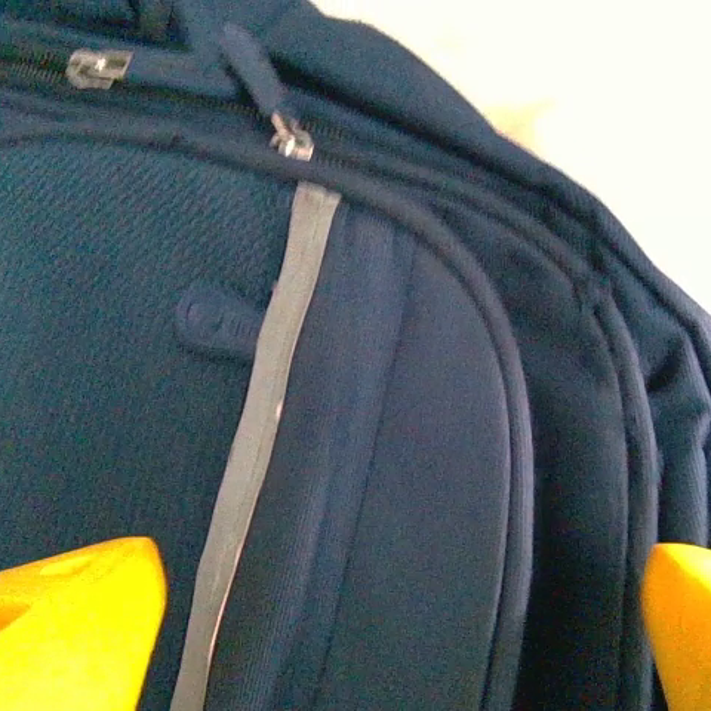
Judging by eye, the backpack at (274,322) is 0.115 m from the camera.
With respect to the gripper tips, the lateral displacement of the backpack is 0.025 m left.
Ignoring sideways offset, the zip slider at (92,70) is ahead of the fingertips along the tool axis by 0.090 m.
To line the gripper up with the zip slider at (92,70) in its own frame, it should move 0.077 m left and 0.074 m up.
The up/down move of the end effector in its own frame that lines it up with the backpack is 0.028 m up.
